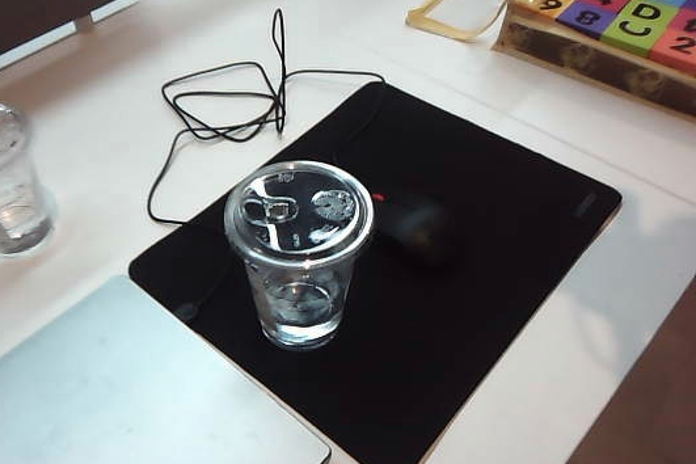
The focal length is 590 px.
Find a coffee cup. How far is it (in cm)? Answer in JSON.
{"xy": [300, 254], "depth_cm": 35.9}
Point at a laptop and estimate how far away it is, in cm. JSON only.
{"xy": [55, 460], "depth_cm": 39.2}
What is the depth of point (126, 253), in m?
0.53
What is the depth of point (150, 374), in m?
0.43
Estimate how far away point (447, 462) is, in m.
0.41
